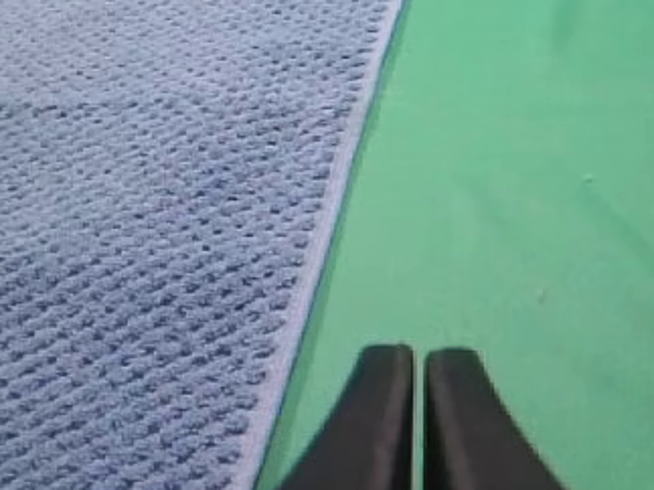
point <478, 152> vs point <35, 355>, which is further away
point <478, 152>
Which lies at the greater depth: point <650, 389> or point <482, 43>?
point <482, 43>
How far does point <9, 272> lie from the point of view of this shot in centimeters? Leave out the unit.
39.3
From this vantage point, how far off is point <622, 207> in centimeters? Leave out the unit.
39.2
